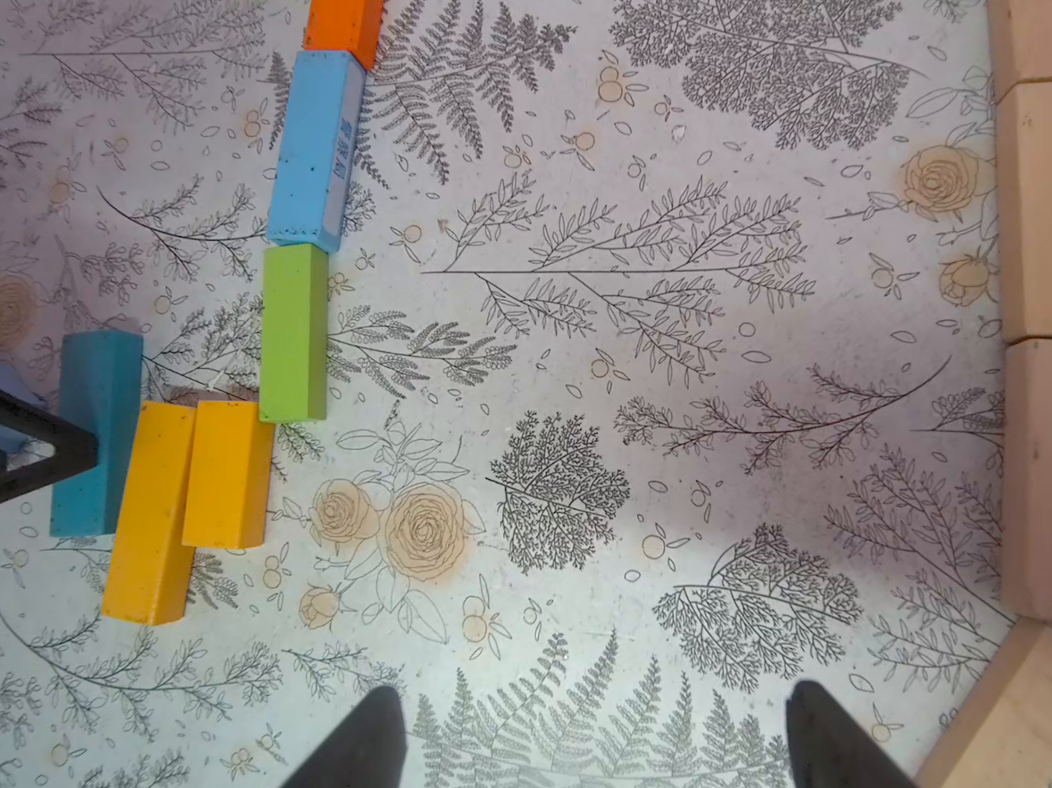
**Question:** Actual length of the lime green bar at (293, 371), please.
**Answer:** About 7.5cm.

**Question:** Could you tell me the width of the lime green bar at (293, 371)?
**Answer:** About 2.8cm.

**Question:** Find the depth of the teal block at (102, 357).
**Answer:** About 25.1cm.

